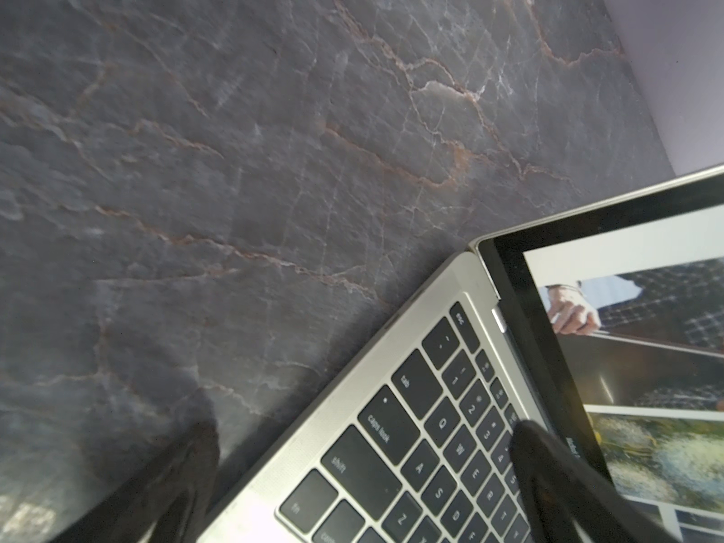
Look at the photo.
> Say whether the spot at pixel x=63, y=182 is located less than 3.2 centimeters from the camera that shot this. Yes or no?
No
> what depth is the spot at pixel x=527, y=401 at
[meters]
0.169 meters
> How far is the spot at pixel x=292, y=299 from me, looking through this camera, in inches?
4.2 inches
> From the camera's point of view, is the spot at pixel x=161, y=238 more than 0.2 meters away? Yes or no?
No
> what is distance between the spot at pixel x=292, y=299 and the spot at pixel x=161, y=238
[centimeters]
4.3 centimeters
